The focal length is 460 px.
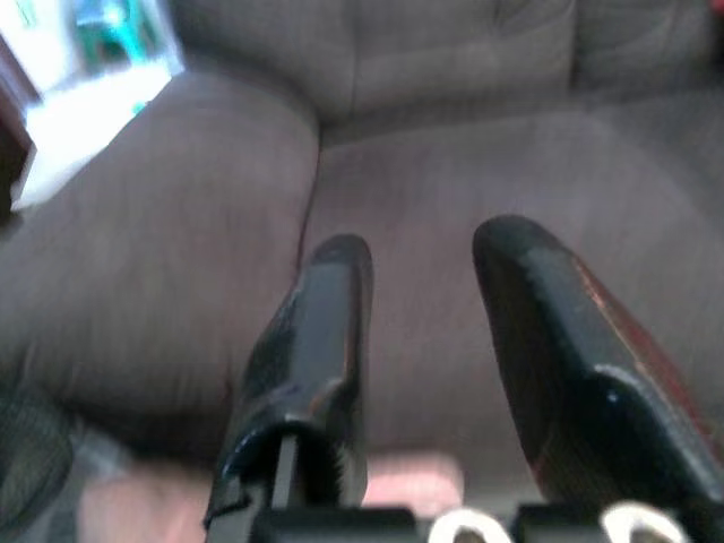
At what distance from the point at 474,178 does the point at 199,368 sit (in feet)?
1.334

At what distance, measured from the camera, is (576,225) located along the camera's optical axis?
1.674 ft

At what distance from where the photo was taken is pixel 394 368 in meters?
0.445

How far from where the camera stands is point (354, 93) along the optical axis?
2.536 ft

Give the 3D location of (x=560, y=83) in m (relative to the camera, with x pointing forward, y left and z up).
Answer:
(0.811, -0.351, 0.318)

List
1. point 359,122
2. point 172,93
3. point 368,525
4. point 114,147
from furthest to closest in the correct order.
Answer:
point 359,122 → point 172,93 → point 114,147 → point 368,525

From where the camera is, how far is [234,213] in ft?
1.529

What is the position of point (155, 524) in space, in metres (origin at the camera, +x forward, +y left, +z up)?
(0.473, 0.216, -0.273)

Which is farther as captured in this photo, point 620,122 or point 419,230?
point 620,122

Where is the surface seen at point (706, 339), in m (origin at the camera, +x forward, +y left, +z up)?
(0.443, -0.334, -0.076)

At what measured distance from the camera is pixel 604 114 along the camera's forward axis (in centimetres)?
79.7

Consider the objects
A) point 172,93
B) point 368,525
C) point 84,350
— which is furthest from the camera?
point 172,93

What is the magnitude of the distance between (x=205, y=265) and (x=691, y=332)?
18.39 inches

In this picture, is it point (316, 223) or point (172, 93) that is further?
point (172, 93)

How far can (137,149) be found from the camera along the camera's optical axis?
0.510 meters

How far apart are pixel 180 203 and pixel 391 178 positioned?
29.5cm

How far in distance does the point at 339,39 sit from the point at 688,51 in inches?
23.51

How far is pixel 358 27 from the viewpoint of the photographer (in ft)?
2.437

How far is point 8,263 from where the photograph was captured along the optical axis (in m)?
0.384

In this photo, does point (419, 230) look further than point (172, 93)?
No

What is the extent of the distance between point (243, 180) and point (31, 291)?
0.231m

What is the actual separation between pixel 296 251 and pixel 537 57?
22.67 inches

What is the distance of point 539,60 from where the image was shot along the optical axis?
79.2cm
